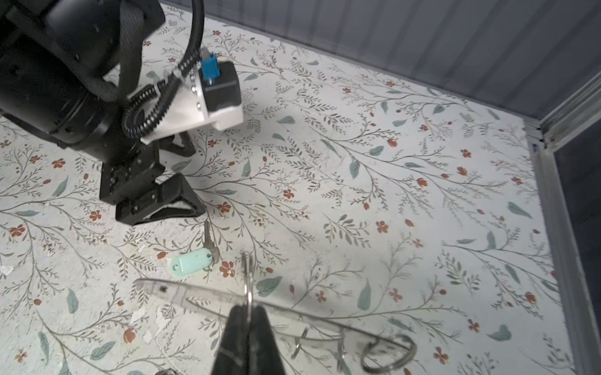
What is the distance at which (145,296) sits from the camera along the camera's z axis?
11.44 inches

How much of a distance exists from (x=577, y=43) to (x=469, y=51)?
5.27 inches

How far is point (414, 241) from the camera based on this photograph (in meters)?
0.40

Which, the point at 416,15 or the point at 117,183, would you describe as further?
the point at 416,15

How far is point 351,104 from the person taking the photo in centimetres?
51.7

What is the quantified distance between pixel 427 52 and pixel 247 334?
2.043ft

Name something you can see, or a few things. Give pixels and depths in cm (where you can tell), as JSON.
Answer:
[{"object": "mint key", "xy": [193, 260], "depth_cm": 31.7}, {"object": "see-through curved strip", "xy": [296, 314]}]

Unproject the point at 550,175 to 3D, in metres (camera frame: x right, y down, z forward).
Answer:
(0.388, -0.022, 0.531)

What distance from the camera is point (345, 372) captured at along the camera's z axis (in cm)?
30.7

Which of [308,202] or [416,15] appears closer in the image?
[308,202]

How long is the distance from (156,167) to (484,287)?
15.52 inches

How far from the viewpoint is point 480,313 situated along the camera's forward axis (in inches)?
14.67

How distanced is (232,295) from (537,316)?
347 mm

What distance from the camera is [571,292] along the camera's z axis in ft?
1.38

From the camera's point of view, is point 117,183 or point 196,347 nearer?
point 117,183

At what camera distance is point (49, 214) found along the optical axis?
11.94 inches

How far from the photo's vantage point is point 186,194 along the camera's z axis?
0.24m

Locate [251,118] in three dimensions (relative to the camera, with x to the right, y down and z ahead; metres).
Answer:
(-0.086, -0.109, 0.454)
